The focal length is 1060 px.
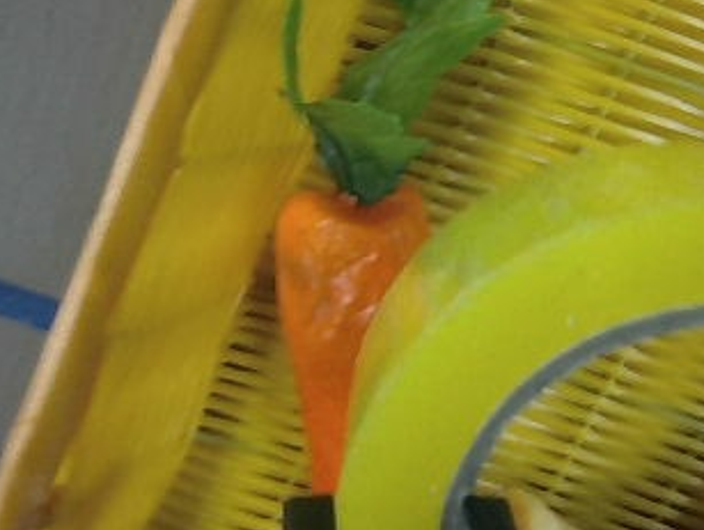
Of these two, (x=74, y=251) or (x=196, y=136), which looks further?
(x=74, y=251)

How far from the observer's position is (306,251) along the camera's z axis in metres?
0.241

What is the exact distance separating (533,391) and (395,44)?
0.126 metres

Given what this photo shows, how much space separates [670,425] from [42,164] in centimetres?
18.1

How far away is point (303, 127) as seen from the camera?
10.00 inches

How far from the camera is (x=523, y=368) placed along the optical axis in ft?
0.454

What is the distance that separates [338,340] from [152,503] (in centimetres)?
7.7

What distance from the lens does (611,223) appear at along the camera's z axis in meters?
0.132

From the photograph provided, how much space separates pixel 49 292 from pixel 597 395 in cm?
14.9

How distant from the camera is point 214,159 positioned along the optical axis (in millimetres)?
220

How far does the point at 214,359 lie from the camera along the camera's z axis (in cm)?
27.6

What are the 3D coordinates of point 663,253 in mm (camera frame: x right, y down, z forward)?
(39, -2, 133)

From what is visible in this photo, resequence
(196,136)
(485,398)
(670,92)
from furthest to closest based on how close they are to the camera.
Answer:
1. (670,92)
2. (196,136)
3. (485,398)

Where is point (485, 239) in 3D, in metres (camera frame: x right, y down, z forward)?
(0.018, -0.004, 0.148)

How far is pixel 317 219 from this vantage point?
0.241 meters

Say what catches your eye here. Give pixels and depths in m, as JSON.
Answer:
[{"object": "tape", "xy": [679, 299], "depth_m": 0.135}]

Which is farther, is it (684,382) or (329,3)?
(684,382)

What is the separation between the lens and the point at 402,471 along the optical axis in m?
0.143
